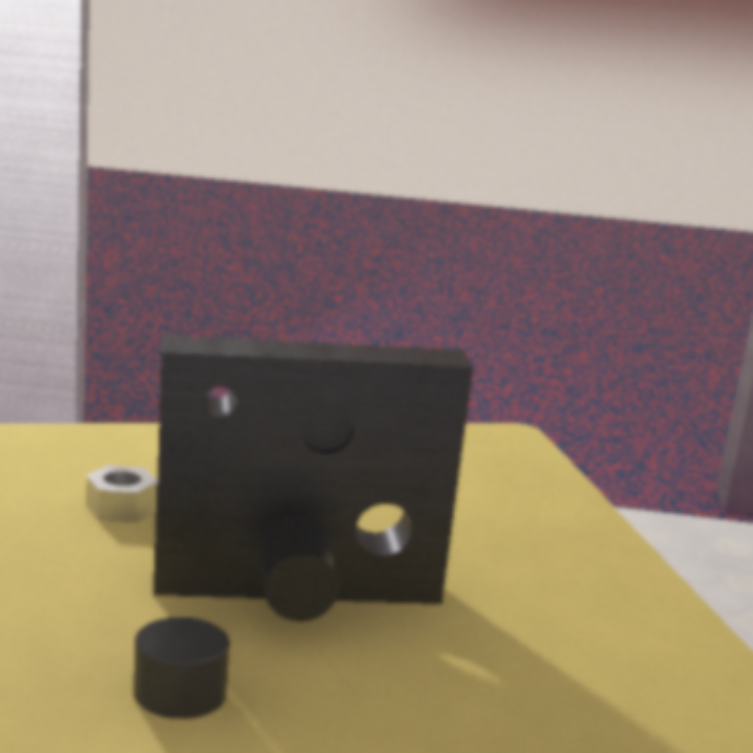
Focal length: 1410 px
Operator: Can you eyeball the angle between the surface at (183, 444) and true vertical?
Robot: About 0°.
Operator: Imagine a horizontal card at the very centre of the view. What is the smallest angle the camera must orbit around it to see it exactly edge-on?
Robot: About 18°.
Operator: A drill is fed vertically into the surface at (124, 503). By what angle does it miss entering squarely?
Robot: About 89°.
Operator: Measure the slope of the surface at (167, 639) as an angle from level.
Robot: About 0°.
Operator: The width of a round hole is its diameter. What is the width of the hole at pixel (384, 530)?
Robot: About 2.5 cm.
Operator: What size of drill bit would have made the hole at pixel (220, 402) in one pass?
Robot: About 1.4 cm.
